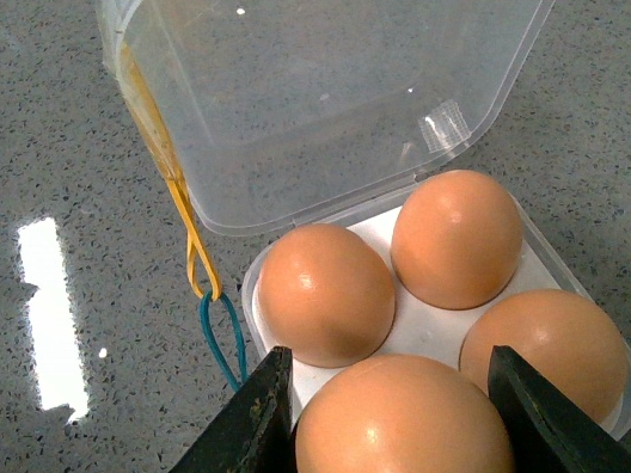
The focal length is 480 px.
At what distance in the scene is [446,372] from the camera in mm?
81

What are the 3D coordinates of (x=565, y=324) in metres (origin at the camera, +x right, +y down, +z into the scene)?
(0.063, 0.022, 0.116)

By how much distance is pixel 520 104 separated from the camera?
0.237 m

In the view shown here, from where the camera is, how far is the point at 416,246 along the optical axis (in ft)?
0.466

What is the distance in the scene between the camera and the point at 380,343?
0.469 ft

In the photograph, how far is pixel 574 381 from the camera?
11.2cm

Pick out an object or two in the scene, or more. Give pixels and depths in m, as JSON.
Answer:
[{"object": "smooth orange-brown egg", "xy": [408, 459], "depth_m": 0.067}]

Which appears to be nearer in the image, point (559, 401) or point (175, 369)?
point (559, 401)

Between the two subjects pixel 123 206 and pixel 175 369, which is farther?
pixel 123 206

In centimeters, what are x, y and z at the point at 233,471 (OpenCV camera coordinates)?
(-1.1, 3.3, 6.5)

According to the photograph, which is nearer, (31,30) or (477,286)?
(477,286)

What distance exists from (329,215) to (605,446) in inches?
4.56

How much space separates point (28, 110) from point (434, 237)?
0.236 metres

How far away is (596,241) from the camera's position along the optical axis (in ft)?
0.622

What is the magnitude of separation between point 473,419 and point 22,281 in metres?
0.201

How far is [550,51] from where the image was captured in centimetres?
25.7

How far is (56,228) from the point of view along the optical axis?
0.723 feet
